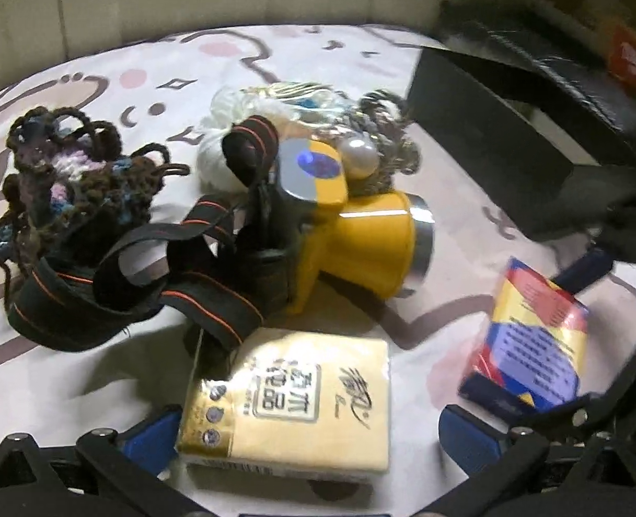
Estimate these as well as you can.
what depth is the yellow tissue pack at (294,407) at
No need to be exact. 12 centimeters.
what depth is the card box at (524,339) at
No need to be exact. 17 centimeters.
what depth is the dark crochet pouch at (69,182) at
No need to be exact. 15 centimeters.
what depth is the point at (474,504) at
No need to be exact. 6 centimeters.
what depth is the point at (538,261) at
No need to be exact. 24 centimeters.
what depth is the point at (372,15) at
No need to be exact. 51 centimeters.
